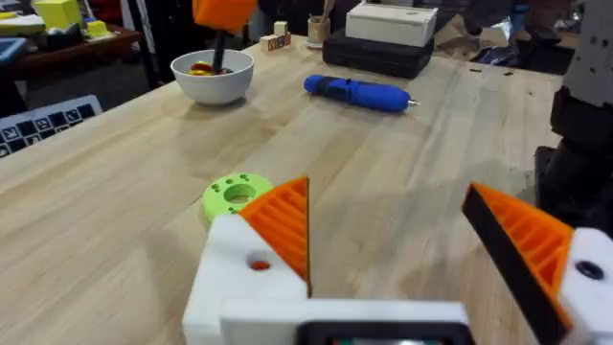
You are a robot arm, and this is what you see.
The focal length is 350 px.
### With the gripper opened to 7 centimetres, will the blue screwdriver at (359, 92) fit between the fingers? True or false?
true

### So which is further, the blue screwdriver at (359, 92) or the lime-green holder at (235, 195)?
blue screwdriver

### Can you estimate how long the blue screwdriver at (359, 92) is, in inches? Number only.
8.2

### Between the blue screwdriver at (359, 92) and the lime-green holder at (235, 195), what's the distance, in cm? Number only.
32.9

